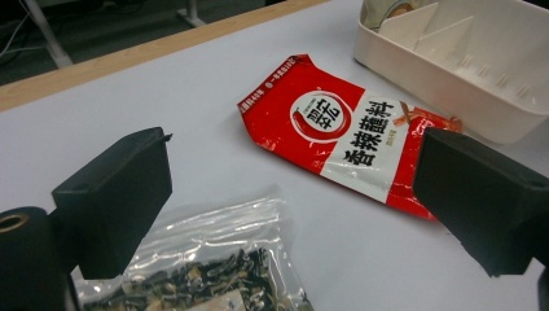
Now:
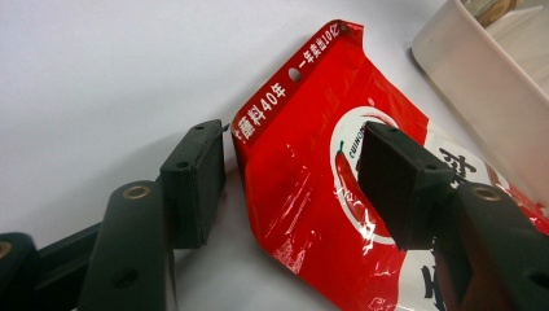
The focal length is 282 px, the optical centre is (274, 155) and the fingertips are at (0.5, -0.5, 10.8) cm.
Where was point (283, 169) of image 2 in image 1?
[264, 120]
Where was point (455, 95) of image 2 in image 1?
[385, 72]
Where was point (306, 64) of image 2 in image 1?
[275, 79]
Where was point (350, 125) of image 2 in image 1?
[304, 100]
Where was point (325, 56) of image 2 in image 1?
[287, 74]
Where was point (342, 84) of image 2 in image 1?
[299, 84]
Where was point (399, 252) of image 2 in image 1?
[331, 146]
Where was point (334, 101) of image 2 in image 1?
[294, 91]
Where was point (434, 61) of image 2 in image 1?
[365, 59]
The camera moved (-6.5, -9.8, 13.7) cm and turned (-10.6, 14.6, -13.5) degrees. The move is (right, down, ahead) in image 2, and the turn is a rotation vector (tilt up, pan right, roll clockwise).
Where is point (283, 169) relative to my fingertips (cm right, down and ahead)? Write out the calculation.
In image 1: (264, 120)
Lens distortion: small
Corrected for the turn = (264, 120) rotated by (10.6, -14.6, 13.5) degrees = (204, 52)
Parallax in y = 52 - 169 = -117 px
Pixels from centre = 52 - 155 = -103 px
Depth = (focal length * move down - pixels from centre * move ahead) / parallax = (282 * (-9.8) - (-103) * 13.7) / (-117) = (-2763.6 - (-1411.1)) / (-117) = -1352.5 / (-117) = 11.6 cm
Right of the camera = (x - centre x) * depth / focal length = (283 - 274) * 11.6 / 282 = 0.4 cm
Down from the camera = (y - centre y) * depth / focal length = (169 - 155) * 11.6 / 282 = 0.6 cm
From the fingertips = (right, down, depth) - fingertips = (0.4, 0.6, 11.6) - (0.5, -0.5, 10.8) = (-0.1, 1.1, 0.8) cm
If I closed now, would that point be between the fingertips? maybe
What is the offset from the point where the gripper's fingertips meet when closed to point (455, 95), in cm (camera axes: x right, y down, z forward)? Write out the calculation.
In image 1: (385, 72)
Lens distortion: small
Corrected for the turn = (385, 72) rotated by (10.6, -14.6, 13.5) degrees = (335, 41)
Parallax in x = 335 - 455 = -120 px
Pixels from centre = 335 - 274 = 61 px
Depth = (focal length * move right - pixels from centre * move ahead) / parallax = (282 * (-6.5) - 61 * 13.7) / (-120) = (-1833 - 835.7) / (-120) = -2668.7 / (-120) = 22.2 cm
Right of the camera ~ 14.4 cm
Down from the camera ~ -4.8 cm
From the fingertips = (right, down, depth) - fingertips = (14.4, -4.8, 22.2) - (0.5, -0.5, 10.8) = (13.9, -4.3, 11.4) cm
If I closed now, would that point be between the fingertips? no
